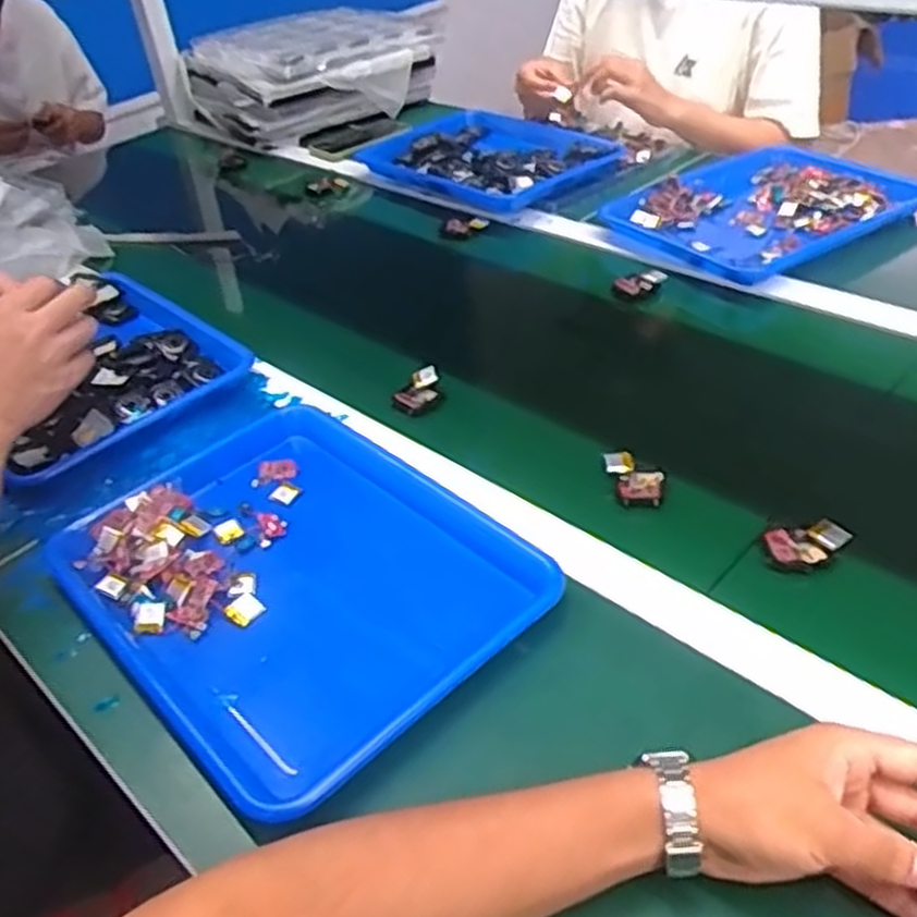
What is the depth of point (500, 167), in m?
1.218
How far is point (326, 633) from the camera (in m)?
0.608
